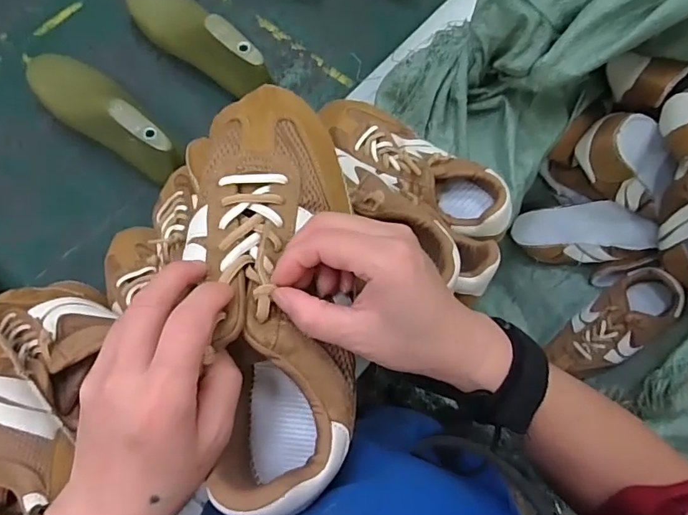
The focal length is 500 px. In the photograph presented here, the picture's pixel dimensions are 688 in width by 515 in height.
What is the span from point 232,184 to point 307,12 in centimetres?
57.8

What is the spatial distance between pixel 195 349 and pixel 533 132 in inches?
22.54

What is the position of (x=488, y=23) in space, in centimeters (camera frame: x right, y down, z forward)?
(15.8, -25.5, 54.8)

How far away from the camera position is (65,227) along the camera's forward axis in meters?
0.603

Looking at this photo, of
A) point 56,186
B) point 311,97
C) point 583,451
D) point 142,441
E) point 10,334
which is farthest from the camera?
point 311,97

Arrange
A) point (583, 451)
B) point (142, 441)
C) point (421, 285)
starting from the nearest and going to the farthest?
1. point (142, 441)
2. point (421, 285)
3. point (583, 451)

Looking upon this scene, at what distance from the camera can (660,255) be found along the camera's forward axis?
2.555 feet

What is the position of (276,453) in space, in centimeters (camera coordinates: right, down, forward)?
(-4.2, 12.2, 30.8)

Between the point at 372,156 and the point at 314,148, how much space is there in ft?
0.882

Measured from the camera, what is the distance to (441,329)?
0.254 m

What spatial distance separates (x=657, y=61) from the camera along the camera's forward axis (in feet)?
2.054

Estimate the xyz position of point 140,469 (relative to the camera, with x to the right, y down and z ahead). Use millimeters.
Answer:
(-90, 94, 218)

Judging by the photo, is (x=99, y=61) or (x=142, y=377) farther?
(x=99, y=61)

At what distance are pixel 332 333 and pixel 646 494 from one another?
0.204 metres

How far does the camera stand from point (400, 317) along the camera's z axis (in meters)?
0.245

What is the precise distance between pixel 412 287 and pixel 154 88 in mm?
611

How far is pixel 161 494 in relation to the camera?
22.5 centimetres

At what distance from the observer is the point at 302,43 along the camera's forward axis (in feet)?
2.455

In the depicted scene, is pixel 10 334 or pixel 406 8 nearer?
pixel 10 334

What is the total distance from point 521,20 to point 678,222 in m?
0.401

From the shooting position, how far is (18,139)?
0.665 meters

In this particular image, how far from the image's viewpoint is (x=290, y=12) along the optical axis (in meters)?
0.766

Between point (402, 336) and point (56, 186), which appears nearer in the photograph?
point (402, 336)
